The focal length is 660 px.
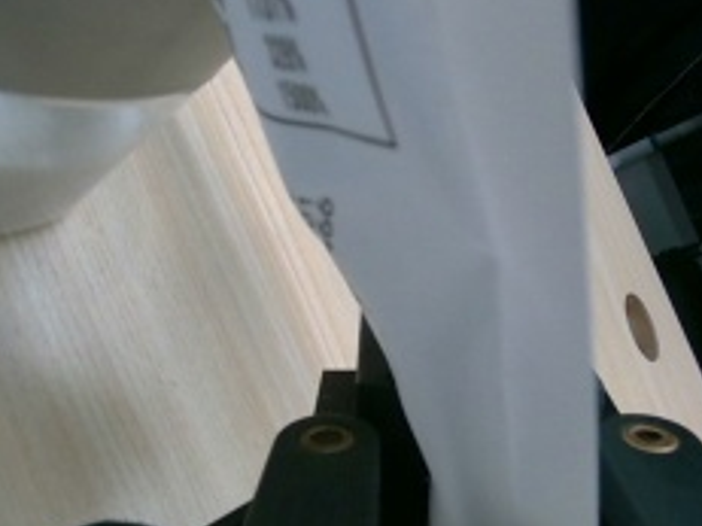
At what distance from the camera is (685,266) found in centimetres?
119.6

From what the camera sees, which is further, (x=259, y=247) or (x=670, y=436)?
(x=259, y=247)

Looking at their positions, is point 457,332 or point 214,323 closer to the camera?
point 457,332

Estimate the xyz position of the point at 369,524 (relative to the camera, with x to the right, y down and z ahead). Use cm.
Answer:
(0.2, 2.5, 6.2)

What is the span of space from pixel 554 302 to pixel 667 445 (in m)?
0.03

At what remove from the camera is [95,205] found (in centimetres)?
18.3

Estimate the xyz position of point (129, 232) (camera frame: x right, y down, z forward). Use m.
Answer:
(-0.061, -0.008, 0.187)

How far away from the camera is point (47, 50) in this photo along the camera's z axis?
96 mm

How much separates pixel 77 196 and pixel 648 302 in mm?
417

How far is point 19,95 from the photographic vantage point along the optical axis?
0.344 ft

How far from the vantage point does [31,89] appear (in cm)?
10.4

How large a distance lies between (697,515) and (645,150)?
1.69 m

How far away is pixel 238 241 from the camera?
21.3 centimetres

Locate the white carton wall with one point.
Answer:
(481, 235)

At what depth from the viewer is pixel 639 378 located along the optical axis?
40.4 centimetres

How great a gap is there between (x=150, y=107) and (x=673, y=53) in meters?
1.73

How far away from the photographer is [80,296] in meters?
0.17

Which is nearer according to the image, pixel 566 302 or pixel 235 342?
pixel 566 302
